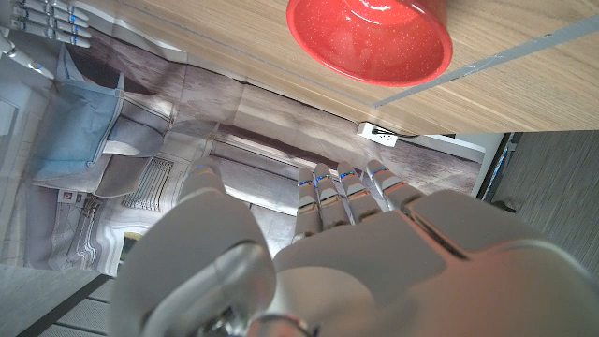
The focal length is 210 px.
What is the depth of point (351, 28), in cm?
25.5
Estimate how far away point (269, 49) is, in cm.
45.7
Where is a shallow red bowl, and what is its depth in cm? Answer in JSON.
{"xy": [379, 40], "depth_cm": 25.6}
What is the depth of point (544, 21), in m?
0.179
